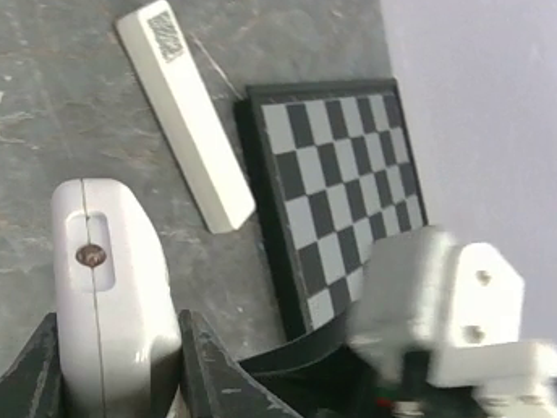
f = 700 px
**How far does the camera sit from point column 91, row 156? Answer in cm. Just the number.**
37.6

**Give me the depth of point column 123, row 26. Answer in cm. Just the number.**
41.0

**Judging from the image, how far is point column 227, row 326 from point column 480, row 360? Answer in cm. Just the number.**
28.3

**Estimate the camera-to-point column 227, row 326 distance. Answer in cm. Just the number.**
46.3

